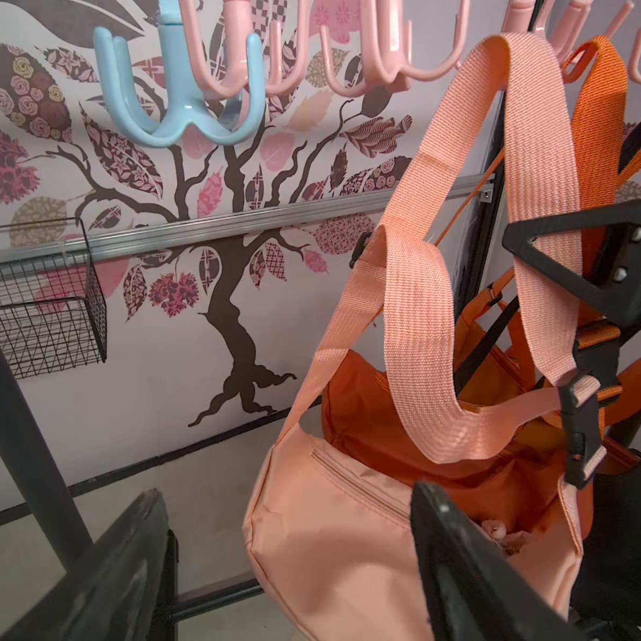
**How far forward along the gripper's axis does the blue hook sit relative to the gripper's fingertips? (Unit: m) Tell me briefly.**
Close to 0.118 meters.

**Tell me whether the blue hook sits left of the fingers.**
Yes

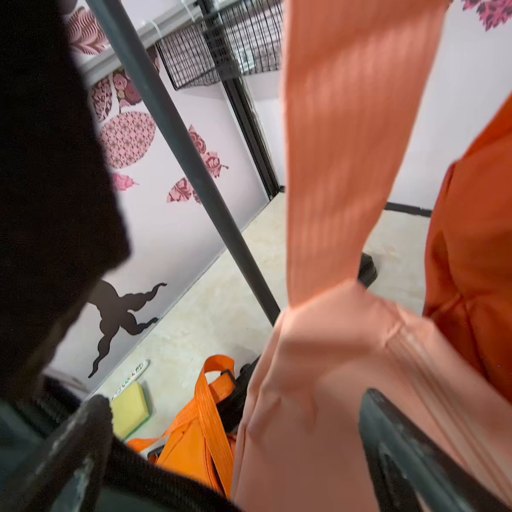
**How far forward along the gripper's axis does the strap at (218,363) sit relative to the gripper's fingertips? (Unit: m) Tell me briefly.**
Close to 0.259 meters.

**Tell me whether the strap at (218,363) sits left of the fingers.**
Yes

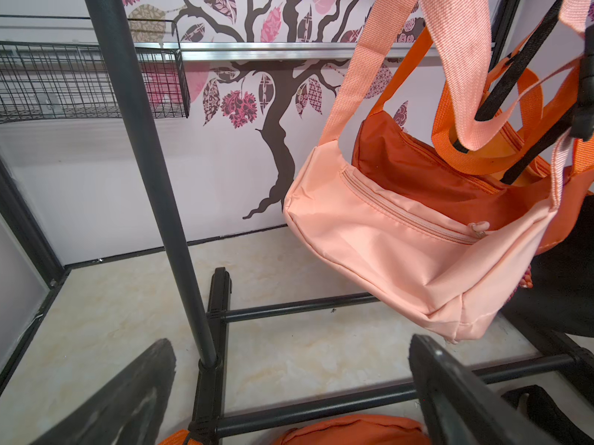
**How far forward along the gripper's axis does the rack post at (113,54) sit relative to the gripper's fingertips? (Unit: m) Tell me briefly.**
Close to 0.140 meters.

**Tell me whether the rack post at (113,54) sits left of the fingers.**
Yes

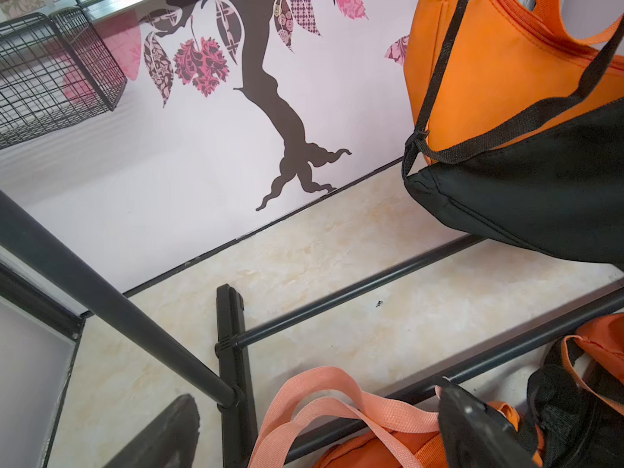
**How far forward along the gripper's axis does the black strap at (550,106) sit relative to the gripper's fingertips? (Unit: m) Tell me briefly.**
Close to 0.208 meters.

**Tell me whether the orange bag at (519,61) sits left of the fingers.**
No

